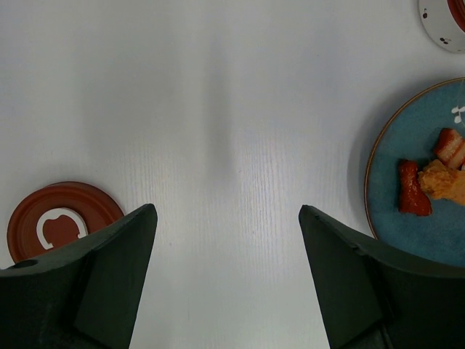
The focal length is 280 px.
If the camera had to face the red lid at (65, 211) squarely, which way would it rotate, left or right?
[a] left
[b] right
a
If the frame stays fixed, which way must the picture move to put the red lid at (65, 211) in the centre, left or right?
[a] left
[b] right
b
